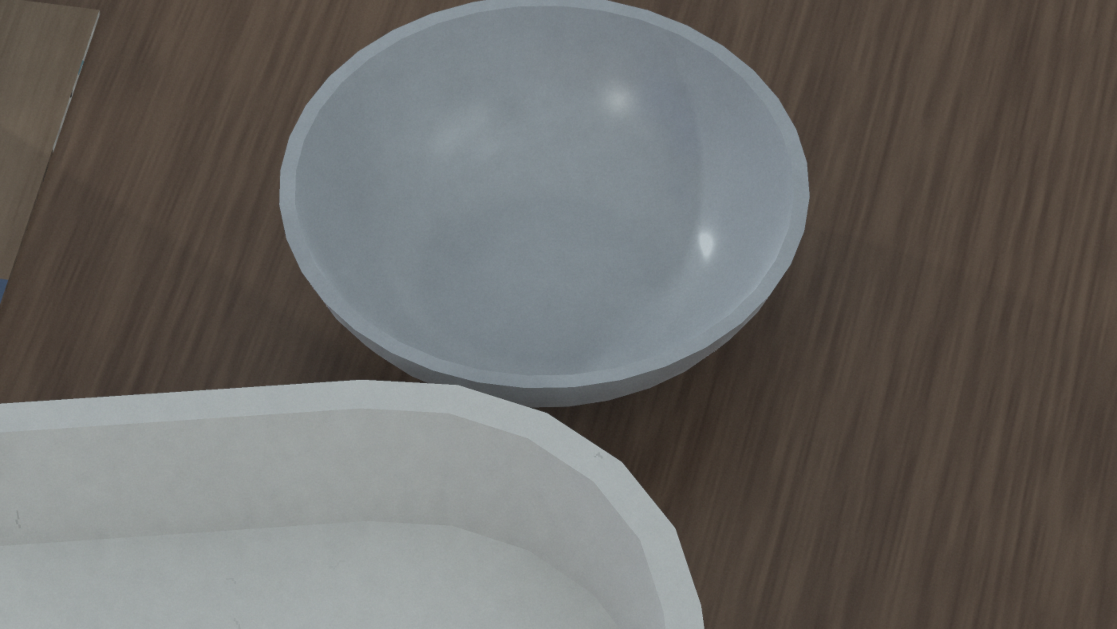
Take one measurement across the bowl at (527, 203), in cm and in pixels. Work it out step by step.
Real size ≈ 10.1 cm
Edges: (279, 203), (807, 203)
Size in the image = 807 - 279 = 528 px
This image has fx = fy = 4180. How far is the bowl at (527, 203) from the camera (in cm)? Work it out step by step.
Depth = focal length · real size / size in the image = 4180 · 10.1 / 528 = 80.0 cm
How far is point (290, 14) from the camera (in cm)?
87.5
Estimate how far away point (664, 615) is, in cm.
72.8
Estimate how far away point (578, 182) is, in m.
0.839
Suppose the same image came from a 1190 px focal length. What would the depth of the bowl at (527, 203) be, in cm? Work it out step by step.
Depth = focal length · real size / size in the image = 1190 · 10.1 / 528 = 22.8 cm
